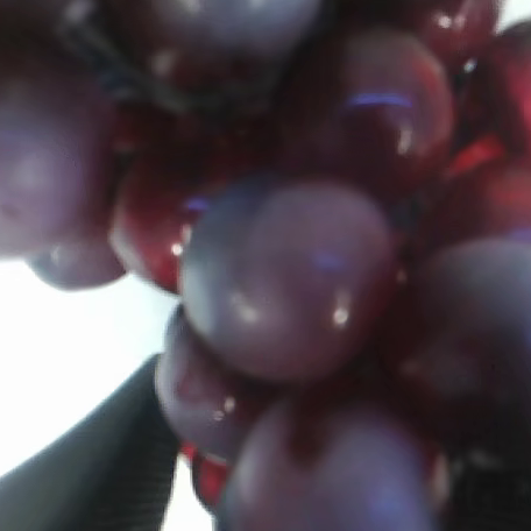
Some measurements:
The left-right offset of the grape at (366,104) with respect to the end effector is 0.006m right.
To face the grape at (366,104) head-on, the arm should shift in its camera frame up.
